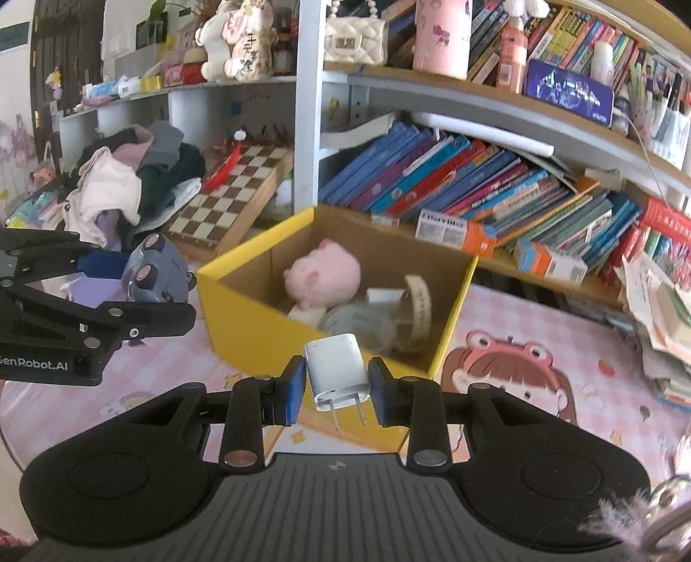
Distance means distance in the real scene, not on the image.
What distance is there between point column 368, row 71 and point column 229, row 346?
44.0 cm
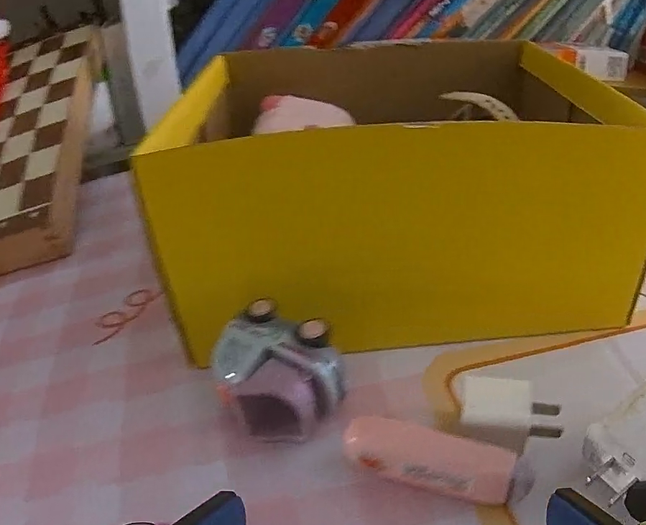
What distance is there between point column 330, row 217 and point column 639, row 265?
15.8 cm
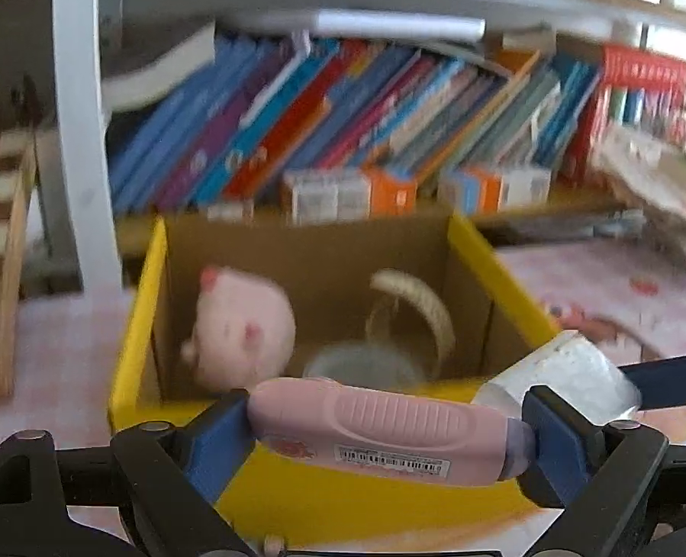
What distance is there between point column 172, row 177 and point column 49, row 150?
14.2 cm
